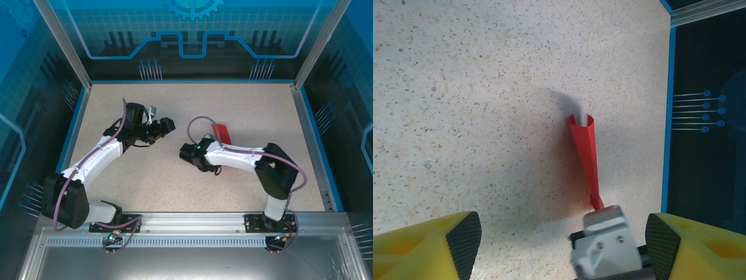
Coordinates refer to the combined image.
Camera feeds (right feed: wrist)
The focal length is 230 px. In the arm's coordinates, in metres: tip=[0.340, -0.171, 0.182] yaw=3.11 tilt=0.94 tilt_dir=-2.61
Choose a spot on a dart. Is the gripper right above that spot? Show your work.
Dart: at (585, 151)
Going straight down, the gripper lands at: (422, 173)
Gap right in the image ≈ 0.209 m
Gap up in the image ≈ 0.010 m
Image right, in the arm's axes = (cos(yaw), sin(yaw)) = (cos(3.11), sin(3.11)) = (-1.000, 0.032)
Image up, in the arm's axes = (-sin(yaw), cos(yaw)) = (-0.032, -1.000)
Move = gap right * image right + gap up * image up = 0.209 * (-1.000, 0.032) + 0.010 * (-0.032, -1.000) = (-0.209, -0.003) m
Target = tip + move = (0.340, -0.171) + (-0.209, -0.003) = (0.131, -0.174) m
Distance to move = sqrt((-0.209)^2 + (-0.003)^2) = 0.209 m
Lined up (within 0.02 m)? 0.209 >= 0.02, so no
